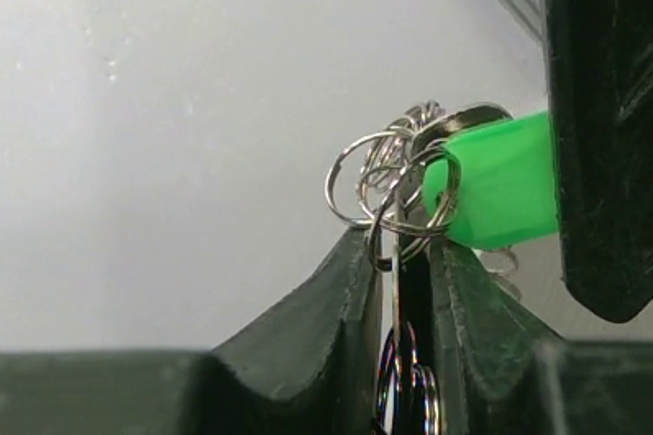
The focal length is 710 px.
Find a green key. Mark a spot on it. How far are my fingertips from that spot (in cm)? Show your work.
Where the fingertips would meet: at (402, 235), depth ≈ 14.9 cm
Green key: at (504, 215), depth ≈ 12.8 cm
Forward = object depth − fingertip depth = 12.8 − 14.9 = -2.1 cm
Right of the fingertips ≈ 1.9 cm
Down from the fingertips ≈ -0.6 cm
Distance = √(forward² + right² + down²) = √((-2.1)² + 1.9² + (-0.6)²) = 2.9 cm
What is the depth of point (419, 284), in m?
0.121
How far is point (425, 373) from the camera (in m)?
0.108
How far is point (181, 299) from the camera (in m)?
0.701
